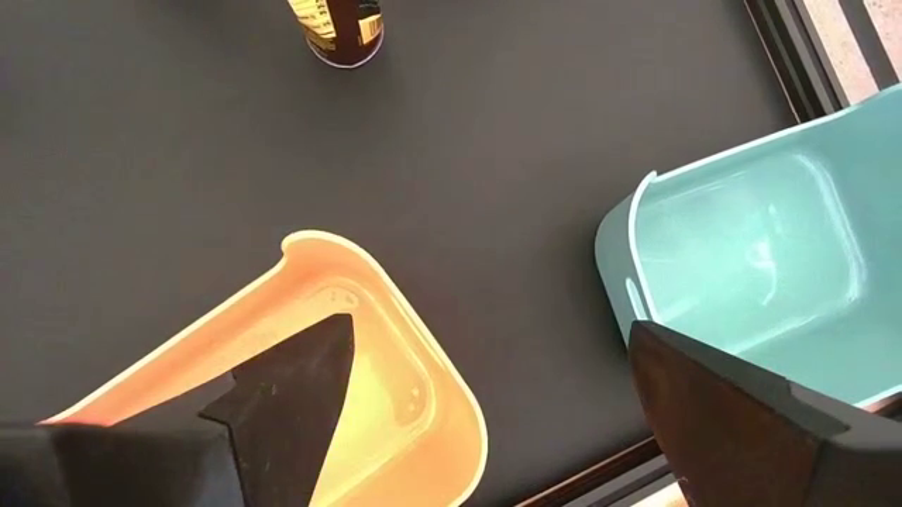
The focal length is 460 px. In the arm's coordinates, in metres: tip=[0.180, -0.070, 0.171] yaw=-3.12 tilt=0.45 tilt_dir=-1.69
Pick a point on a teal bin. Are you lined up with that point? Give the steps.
Teal bin: pixel (761, 254)
Spot straight below the gripper: (451, 310)
Gap right in the image ≈ 0.213 m
Gap up in the image ≈ 0.037 m
Image right, in the arm's axes = (cos(yaw), sin(yaw)) = (cos(-3.12), sin(-3.12)) = (-1.000, -0.022)
Image up, in the arm's axes = (-sin(yaw), cos(yaw)) = (0.022, -1.000)
Move = gap right × image right + gap up × image up = 0.213 × (-1.000, -0.022) + 0.037 × (0.022, -1.000) = (-0.212, -0.042) m
Target = tip + move = (0.180, -0.070) + (-0.212, -0.042) = (-0.032, -0.112) m
Length of the move = √((-0.212)² + (-0.042)²) = 0.216 m
Lined up (within 0.02 m)? 0.216 ≥ 0.02, so no
